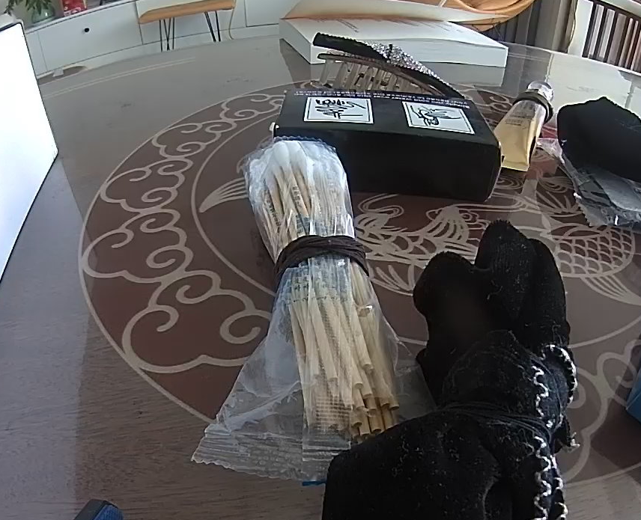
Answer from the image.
What's the range from the camera to pixel (278, 67)?
A) 39.2 centimeters
B) 27.1 centimeters
Answer:
A
Which one is closer up, pixel (234, 357) or pixel (482, 46)?
A) pixel (234, 357)
B) pixel (482, 46)
Answer:
A
What's the distance between pixel (135, 145) and pixel (234, 357)?
A) 9.4 centimeters
B) 19.3 centimeters
Answer:
B
